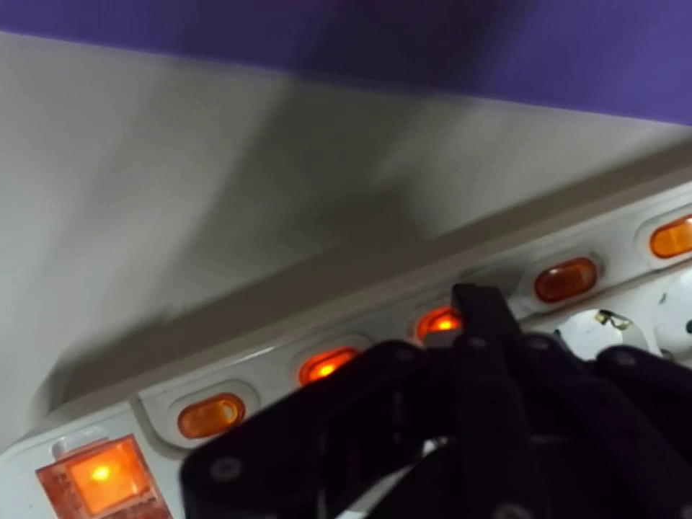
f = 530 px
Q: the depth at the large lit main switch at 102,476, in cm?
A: About 17.6 cm.
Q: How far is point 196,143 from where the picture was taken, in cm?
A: 20.2 cm or so.
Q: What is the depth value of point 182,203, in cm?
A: 20.5 cm or so.
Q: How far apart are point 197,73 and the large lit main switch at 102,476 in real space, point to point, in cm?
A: roughly 14.3 cm
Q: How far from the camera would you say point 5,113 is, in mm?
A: It's roughly 200 mm from the lens.
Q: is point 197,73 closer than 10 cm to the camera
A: no
